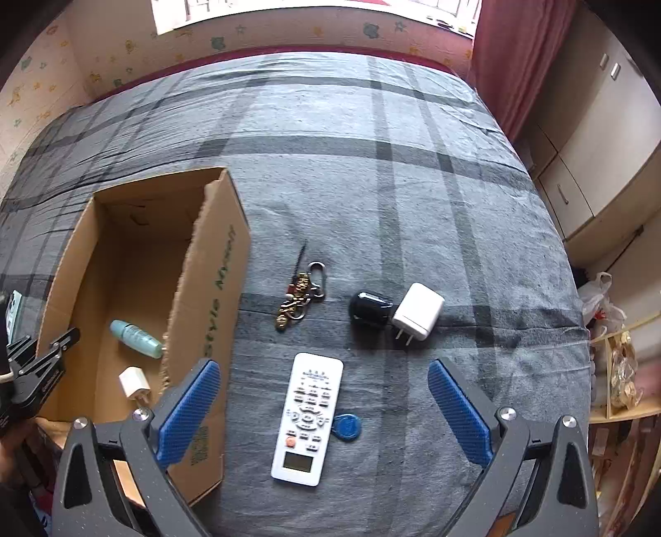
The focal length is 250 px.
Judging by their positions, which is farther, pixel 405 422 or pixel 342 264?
pixel 342 264

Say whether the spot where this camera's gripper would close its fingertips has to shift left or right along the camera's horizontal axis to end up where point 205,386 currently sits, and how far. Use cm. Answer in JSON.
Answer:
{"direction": "left", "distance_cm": 5.3}

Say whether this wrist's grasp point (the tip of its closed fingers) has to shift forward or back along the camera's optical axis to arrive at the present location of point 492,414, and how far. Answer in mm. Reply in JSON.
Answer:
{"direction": "back", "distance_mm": 63}

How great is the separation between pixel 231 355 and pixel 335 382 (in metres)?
0.111

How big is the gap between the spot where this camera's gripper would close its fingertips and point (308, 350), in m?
0.134

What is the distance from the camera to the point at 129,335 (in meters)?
0.226

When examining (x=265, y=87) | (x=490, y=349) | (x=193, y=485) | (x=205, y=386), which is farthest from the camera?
(x=265, y=87)

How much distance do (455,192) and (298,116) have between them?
12.96 inches

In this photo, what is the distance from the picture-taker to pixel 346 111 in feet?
1.423

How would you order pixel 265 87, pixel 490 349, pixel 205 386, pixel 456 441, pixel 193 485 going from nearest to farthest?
pixel 205 386 < pixel 193 485 < pixel 456 441 < pixel 490 349 < pixel 265 87

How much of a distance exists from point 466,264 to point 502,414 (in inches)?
10.94

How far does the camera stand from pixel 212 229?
0.193 metres

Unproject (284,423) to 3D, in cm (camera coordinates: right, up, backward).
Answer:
(-4.0, -13.0, -21.6)

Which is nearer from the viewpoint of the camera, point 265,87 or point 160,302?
point 160,302

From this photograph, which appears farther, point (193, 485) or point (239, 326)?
point (239, 326)

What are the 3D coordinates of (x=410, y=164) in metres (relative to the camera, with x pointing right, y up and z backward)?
(0.141, 0.205, -0.376)

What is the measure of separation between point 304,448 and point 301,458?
0.012m

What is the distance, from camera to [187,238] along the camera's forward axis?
0.302 meters

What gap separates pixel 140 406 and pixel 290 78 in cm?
74.3

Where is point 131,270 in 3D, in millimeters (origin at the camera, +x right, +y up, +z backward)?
(-276, 23, -285)

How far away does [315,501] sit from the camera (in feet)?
0.624

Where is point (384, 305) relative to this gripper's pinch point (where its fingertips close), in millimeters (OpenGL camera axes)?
(57, 18, -119)

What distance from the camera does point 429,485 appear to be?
19.5 cm

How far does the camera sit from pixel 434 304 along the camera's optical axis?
0.846ft

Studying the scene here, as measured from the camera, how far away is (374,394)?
9.45 inches

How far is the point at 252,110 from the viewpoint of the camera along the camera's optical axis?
433mm

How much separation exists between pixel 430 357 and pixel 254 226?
0.265m
